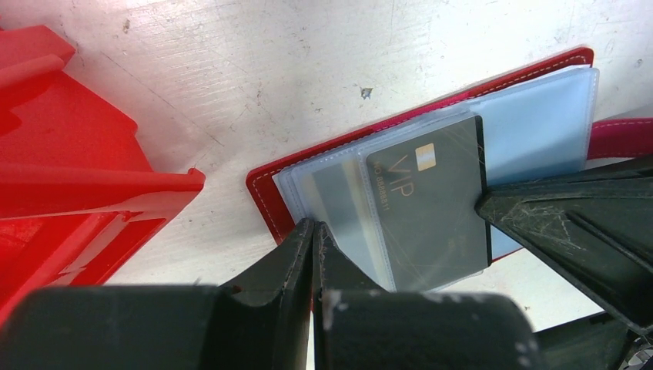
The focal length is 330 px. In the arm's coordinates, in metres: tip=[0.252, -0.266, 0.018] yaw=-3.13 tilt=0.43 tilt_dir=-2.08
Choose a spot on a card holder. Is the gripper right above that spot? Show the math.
Card holder: at (266, 196)
Where the gripper would land: (309, 214)
Offset right in the image ≈ -0.019 m
Offset up in the image ≈ 0.012 m
Image right, in the arm's axes = (cos(yaw), sin(yaw)) = (cos(-3.13), sin(-3.13)) = (-1.000, -0.012)
Image up, in the arm's axes = (-sin(yaw), cos(yaw)) = (0.012, -1.000)
Move = offset right × image right + offset up × image up = -0.019 × (-1.000, -0.012) + 0.012 × (0.012, -1.000) = (0.019, -0.012) m
New position = tip + move = (0.252, -0.266) + (0.019, -0.012) = (0.271, -0.278) m
Distance to move = √(0.019² + (-0.012)²) = 0.022 m
Lined up (within 0.02 m)? 0.022 ≥ 0.02, so no
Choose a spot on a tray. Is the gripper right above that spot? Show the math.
Tray: at (69, 177)
Where the gripper would land: (309, 214)
Offset right in the image ≈ -0.057 m
Offset up in the image ≈ 0.058 m
Image right, in the arm's axes = (cos(yaw), sin(yaw)) = (cos(-3.13), sin(-3.13)) = (-1.000, -0.012)
Image up, in the arm's axes = (-sin(yaw), cos(yaw)) = (0.012, -1.000)
Move = offset right × image right + offset up × image up = -0.057 × (-1.000, -0.012) + 0.058 × (0.012, -1.000) = (0.058, -0.057) m
New position = tip + move = (0.252, -0.266) + (0.058, -0.057) = (0.310, -0.323) m
Distance to move = √(0.058² + (-0.057)²) = 0.081 m
Lined up (within 0.02 m)? 0.081 ≥ 0.02, so no
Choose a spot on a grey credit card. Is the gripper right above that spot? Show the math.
Grey credit card: at (431, 208)
Where the gripper would land: (309, 214)
Offset right in the image ≈ 0.057 m
Offset up in the image ≈ 0.002 m
Image right, in the arm's axes = (cos(yaw), sin(yaw)) = (cos(-3.13), sin(-3.13)) = (-1.000, -0.012)
Image up, in the arm's axes = (-sin(yaw), cos(yaw)) = (0.012, -1.000)
Move = offset right × image right + offset up × image up = 0.057 × (-1.000, -0.012) + 0.002 × (0.012, -1.000) = (-0.057, -0.003) m
New position = tip + move = (0.252, -0.266) + (-0.057, -0.003) = (0.195, -0.269) m
Distance to move = √((-0.057)² + (-0.003)²) = 0.057 m
Lined up (within 0.02 m)? 0.057 ≥ 0.02, so no
